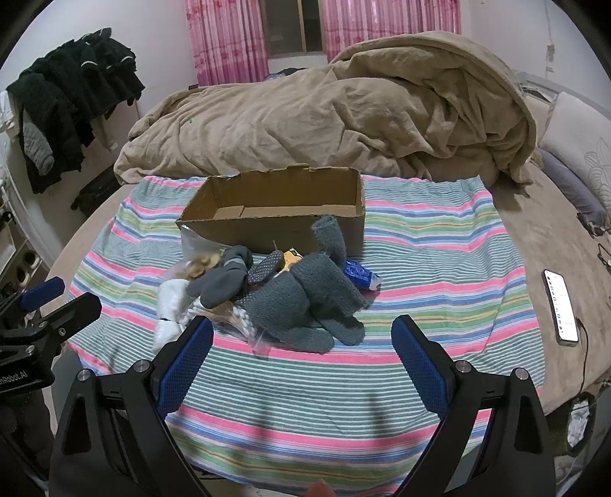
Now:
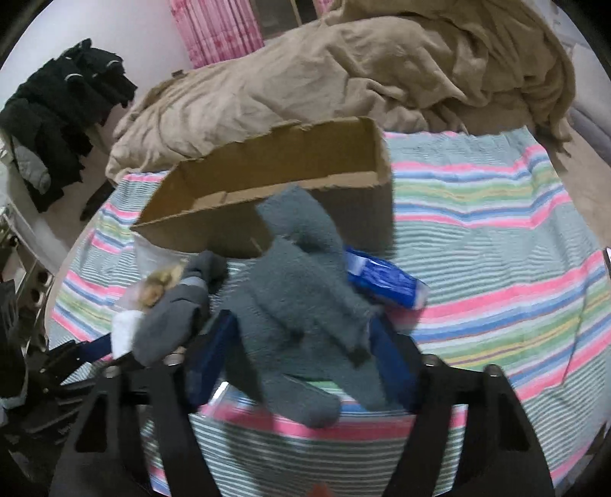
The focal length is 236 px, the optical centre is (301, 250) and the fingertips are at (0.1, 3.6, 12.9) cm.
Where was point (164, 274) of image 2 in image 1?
[205, 257]
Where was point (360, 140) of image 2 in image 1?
[348, 183]
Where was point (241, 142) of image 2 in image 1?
[263, 172]
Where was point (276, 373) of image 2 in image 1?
[297, 324]
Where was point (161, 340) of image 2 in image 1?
[221, 290]
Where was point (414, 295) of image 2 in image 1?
[369, 281]
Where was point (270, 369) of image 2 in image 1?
[294, 322]
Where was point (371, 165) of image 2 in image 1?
[353, 201]
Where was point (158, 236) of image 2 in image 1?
[202, 231]
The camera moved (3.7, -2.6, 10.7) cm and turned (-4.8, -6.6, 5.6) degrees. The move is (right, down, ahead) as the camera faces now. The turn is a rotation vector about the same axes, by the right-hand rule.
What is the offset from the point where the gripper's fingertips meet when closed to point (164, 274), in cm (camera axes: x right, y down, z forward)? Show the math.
In image 1: (205, 257)
Lens distortion: too large to triangulate
Estimated depth ≈ 18.9 cm
Right of the camera ≈ -12.6 cm
Down from the camera ≈ 2.1 cm
Offset = (right, down, depth) - fingertips = (-12.6, 2.1, 18.9) - (0.1, 3.6, 12.9) = (-12.7, -1.5, 6.0) cm
Between the fingers? no
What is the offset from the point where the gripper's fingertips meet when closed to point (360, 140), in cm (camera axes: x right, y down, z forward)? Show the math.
In image 1: (348, 183)
Lens distortion: too large to triangulate
Estimated depth ≈ 22.3 cm
Right of the camera ≈ 6.2 cm
Down from the camera ≈ -11.6 cm
Offset = (right, down, depth) - fingertips = (6.2, -11.6, 22.3) - (0.1, 3.6, 12.9) = (6.1, -15.2, 9.4) cm
Between the fingers? no
